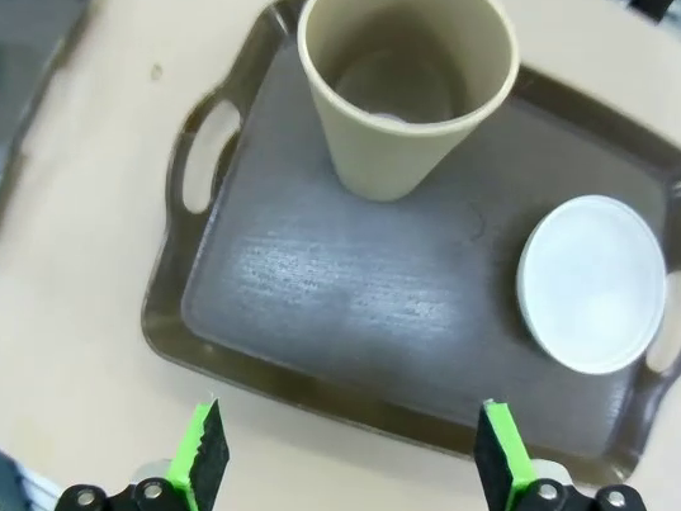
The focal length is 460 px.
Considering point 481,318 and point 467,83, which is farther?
point 481,318

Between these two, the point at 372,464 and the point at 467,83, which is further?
the point at 372,464

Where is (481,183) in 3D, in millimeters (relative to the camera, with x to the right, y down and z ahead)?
(102, -53, 325)

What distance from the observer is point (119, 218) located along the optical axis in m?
0.33

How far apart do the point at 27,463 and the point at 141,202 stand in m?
0.25

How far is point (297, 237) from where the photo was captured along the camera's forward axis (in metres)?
0.32

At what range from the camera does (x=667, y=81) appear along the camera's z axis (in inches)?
13.43

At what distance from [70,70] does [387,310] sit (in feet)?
1.11

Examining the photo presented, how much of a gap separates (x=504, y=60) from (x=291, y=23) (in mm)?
212

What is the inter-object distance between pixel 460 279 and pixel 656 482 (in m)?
0.27

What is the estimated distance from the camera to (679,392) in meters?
0.32

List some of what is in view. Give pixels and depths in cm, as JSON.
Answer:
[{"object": "brown tumbler", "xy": [405, 85], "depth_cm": 33.0}]

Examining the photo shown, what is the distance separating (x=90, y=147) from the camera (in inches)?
13.08

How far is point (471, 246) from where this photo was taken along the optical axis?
1.053 feet

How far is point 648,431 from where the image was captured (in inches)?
11.32

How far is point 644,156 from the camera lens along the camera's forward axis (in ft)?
1.07

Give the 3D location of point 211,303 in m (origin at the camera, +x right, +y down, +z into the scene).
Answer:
(-0.091, 0.033, 0.317)

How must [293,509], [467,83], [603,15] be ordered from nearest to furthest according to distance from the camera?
[467,83], [293,509], [603,15]
